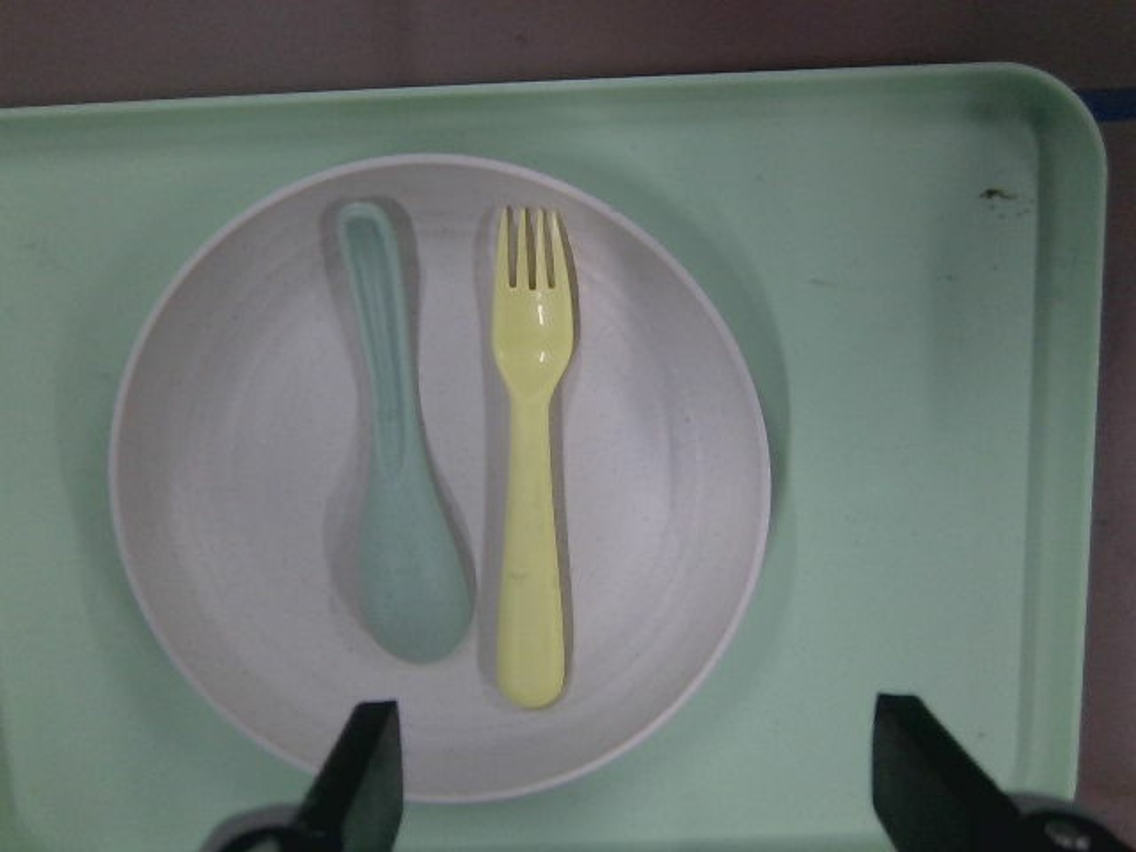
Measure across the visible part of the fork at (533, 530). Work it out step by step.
Physical size ≈ 16.2 cm
Opposite edges: (533, 212), (533, 707)
Apparent size = 707 − 212 = 495 px
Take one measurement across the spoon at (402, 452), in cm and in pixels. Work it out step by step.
Physical size ≈ 14.9 cm
Opposite edges: (377, 205), (423, 661)
Apparent size = √((423 − 377)² + (661 − 205)²) = 458 px
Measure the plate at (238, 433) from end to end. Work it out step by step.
Physical size ≈ 20.0 cm
Opposite edges: (205, 244), (674, 713)
Apparent size = √((674 − 205)² + (713 − 244)²) = 663 px
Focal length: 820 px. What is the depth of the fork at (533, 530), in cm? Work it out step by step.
Distance = focal length × physical size ÷ apparent size = 820 × 16.2 ÷ 495 = 26.8 cm
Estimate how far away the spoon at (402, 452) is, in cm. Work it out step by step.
Distance = focal length × physical size ÷ apparent size = 820 × 14.9 ÷ 458 = 26.7 cm
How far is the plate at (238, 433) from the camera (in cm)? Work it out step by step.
Distance = focal length × physical size ÷ apparent size = 820 × 20.0 ÷ 663 = 24.7 cm
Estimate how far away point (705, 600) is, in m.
0.27
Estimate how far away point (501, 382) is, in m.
0.27
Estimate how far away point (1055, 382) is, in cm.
26.9
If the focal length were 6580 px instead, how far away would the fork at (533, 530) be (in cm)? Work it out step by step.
Distance = focal length × physical size ÷ apparent size = 6580 × 16.2 ÷ 495 = 215.3 cm
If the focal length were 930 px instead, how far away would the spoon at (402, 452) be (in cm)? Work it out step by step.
Distance = focal length × physical size ÷ apparent size = 930 × 14.9 ÷ 458 = 30.3 cm
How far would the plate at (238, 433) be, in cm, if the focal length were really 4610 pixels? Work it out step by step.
Distance = focal length × physical size ÷ apparent size = 4610 × 20.0 ÷ 663 = 139.1 cm
